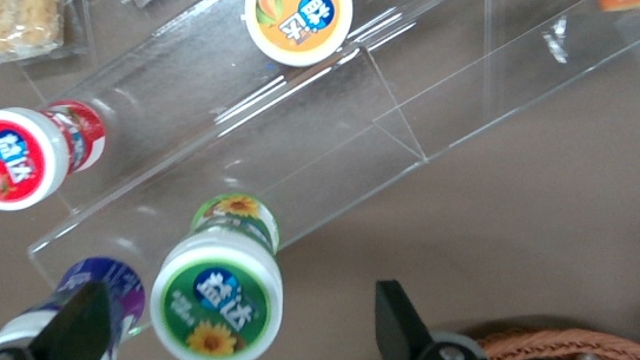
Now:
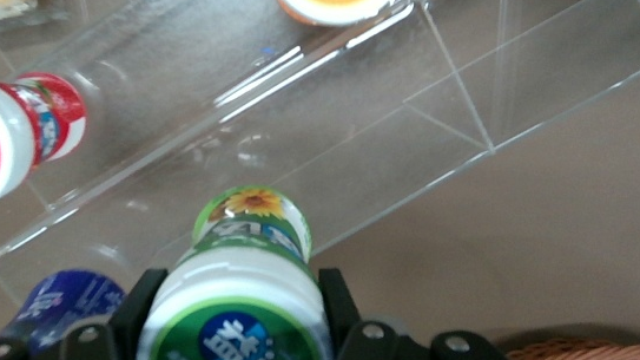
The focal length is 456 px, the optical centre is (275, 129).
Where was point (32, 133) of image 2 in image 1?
[67, 149]
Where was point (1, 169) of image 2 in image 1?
[46, 176]
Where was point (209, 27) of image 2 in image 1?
[206, 60]
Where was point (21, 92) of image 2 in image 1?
[57, 117]
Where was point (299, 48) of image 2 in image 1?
[283, 77]
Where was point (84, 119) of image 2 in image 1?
[104, 138]
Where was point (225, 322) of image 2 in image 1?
[212, 275]
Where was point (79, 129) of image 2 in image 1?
[100, 146]
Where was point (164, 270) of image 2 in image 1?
[170, 246]
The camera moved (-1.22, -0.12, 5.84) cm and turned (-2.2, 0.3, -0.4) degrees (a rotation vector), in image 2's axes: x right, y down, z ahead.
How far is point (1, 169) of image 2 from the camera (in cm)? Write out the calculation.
Match in image 1: (46, 176)
Lens distortion: small
With the camera's turn undone = (46, 176) rotated by (2.2, -0.3, 0.4) degrees = (43, 157)
Parallax in x = 43 − 1 = 42 px
Pixels from centre = 43 − 275 = -232 px
Depth = (focal length × move right − pixels from centre × move ahead) ÷ parallax = (456 × (-1.22) − (-232) × 5.84) ÷ 42 = (-556.32 − (-1354.88)) ÷ 42 = 798.56 ÷ 42 = 19.0 cm
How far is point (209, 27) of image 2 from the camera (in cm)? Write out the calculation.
Match in image 1: (206, 60)
Lens distortion: small
With the camera's turn undone = (206, 60) rotated by (2.2, -0.3, 0.4) degrees = (204, 41)
Parallax in y = 41 − 27 = 14 px
Pixels from centre = 41 − 129 = -88 px
Depth = (focal length × move down − pixels from centre × move ahead) ÷ parallax = (456 × (-0.12) − (-88) × 5.84) ÷ 14 = (-54.72 − (-513.92)) ÷ 14 = 459.2 ÷ 14 = 32.8 cm
